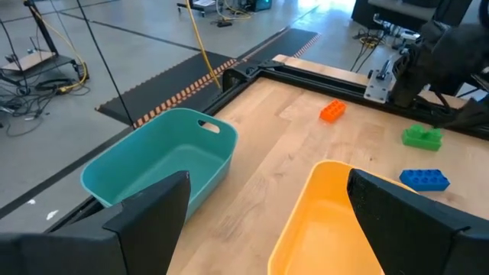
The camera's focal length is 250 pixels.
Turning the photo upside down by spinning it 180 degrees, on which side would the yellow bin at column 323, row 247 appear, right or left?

Left

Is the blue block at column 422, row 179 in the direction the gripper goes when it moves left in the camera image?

No

